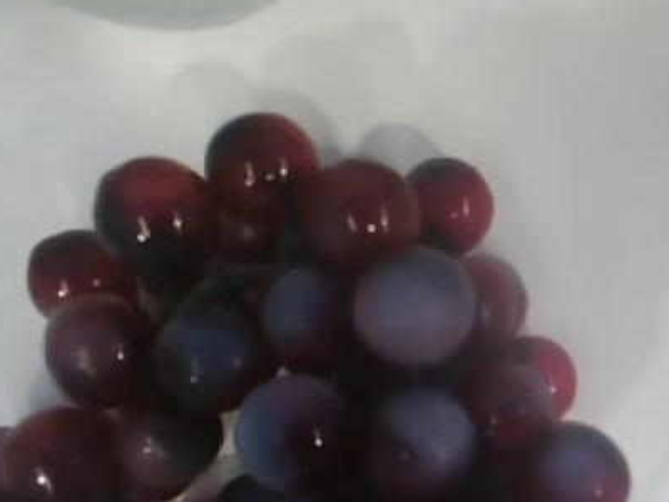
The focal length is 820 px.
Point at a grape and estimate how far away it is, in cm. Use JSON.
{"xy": [413, 312], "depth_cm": 11.9}
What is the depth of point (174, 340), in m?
0.13
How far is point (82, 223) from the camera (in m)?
0.17
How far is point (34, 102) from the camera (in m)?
0.16
